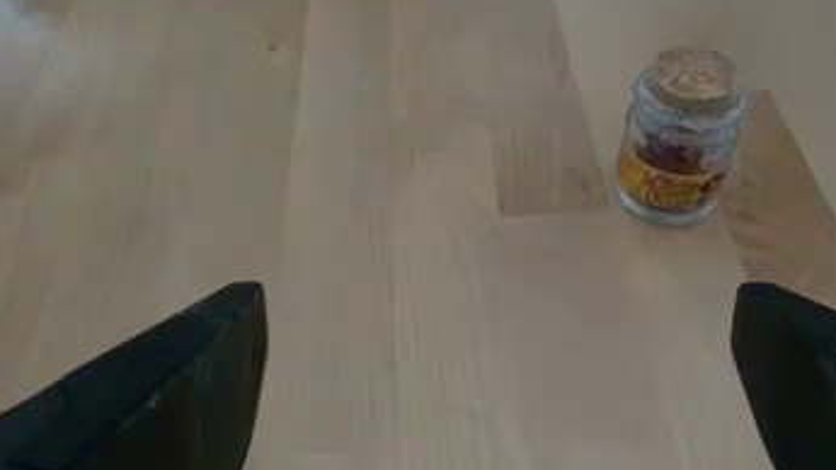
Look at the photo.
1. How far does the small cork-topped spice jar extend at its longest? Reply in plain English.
Probably 0.065 m.
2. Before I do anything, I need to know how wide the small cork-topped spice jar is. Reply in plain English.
Approximately 0.038 m.
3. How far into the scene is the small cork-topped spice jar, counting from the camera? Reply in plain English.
About 0.264 m from the camera.
